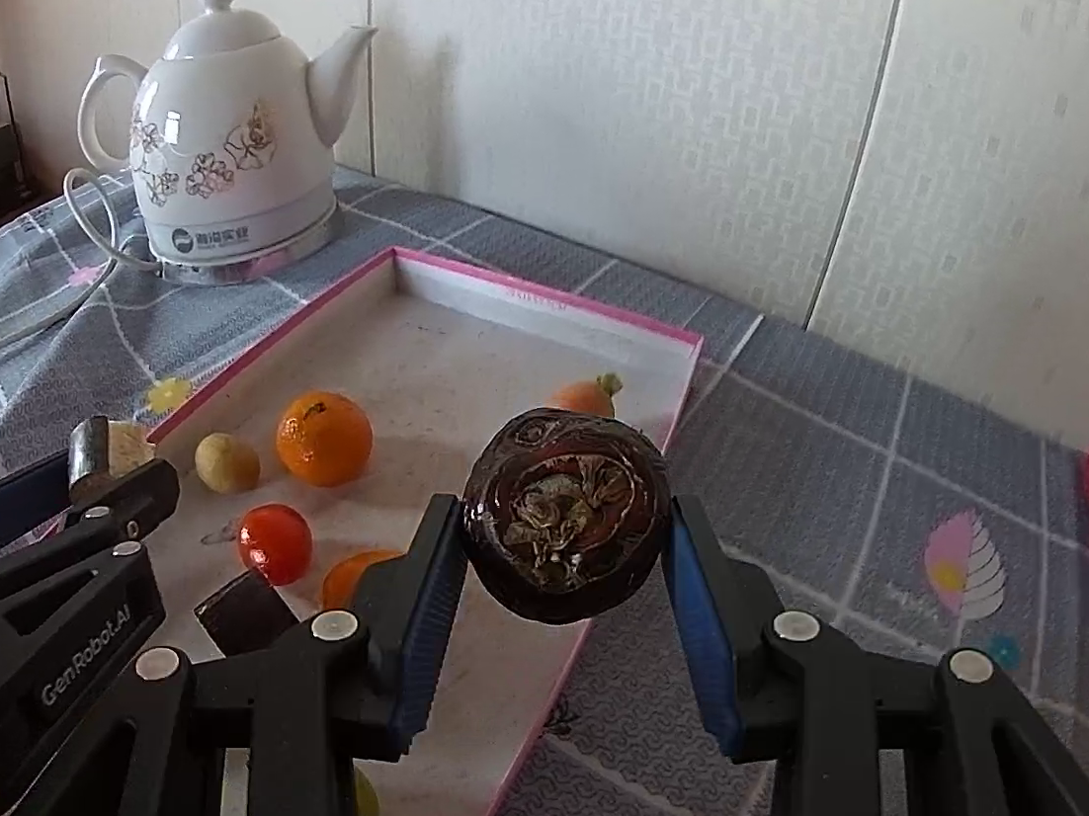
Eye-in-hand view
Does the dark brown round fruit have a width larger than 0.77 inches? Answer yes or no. Yes.
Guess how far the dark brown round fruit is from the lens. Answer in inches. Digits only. 4.2
